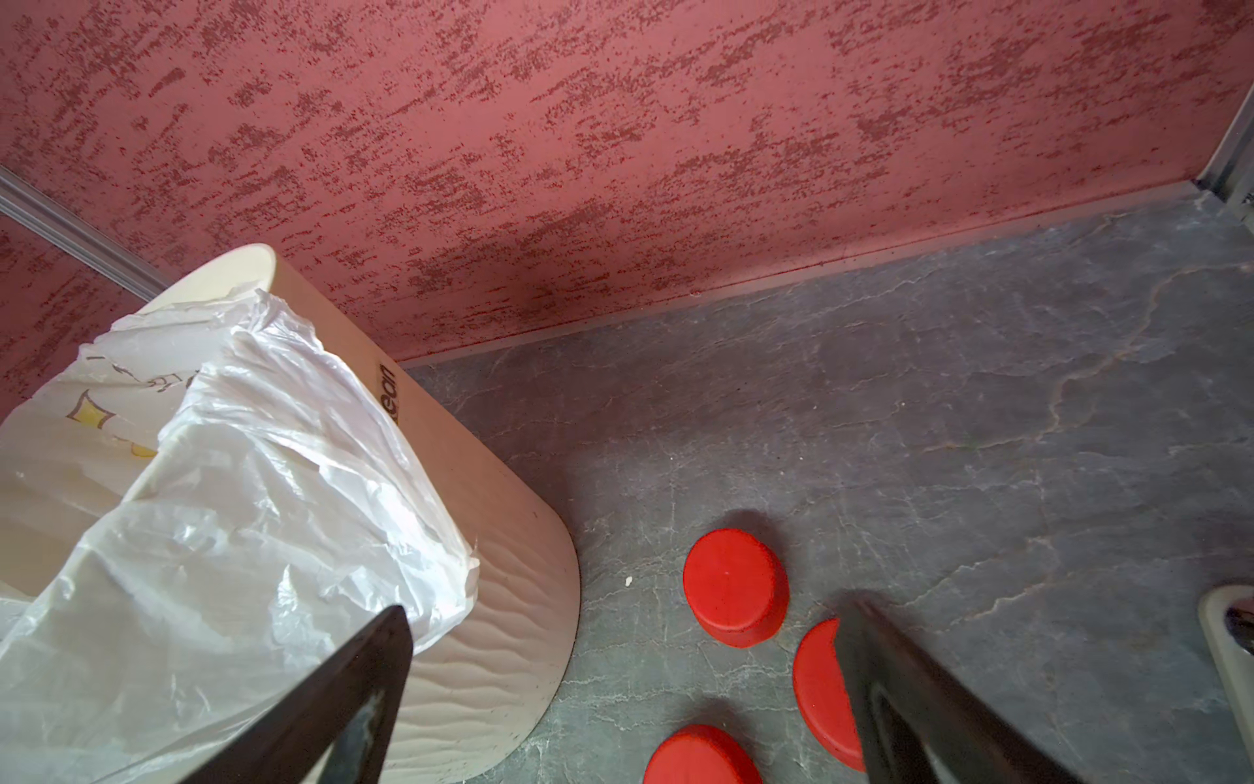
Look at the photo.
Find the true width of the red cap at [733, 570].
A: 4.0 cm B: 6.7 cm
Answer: B
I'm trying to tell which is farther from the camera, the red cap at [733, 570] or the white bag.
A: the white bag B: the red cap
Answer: B
